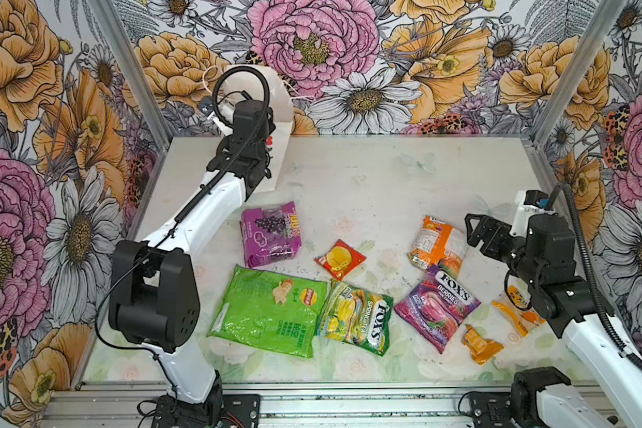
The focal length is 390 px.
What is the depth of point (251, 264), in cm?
93.7
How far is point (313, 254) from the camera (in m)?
0.97
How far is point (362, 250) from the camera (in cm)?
98.4
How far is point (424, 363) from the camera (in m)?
0.82
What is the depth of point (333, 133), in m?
1.26
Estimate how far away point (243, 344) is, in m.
0.82
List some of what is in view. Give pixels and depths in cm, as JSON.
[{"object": "green Lays chips bag", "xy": [278, 313], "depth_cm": 88.0}, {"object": "purple snack packet", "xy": [273, 236], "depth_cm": 94.1}, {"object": "small orange snack packet", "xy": [482, 349], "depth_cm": 82.7}, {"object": "small red snack packet", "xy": [341, 260], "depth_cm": 94.4}, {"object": "purple Fox's candy bag", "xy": [438, 305], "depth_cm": 86.6}, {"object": "green Fox's candy bag", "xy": [352, 316], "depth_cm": 85.0}]
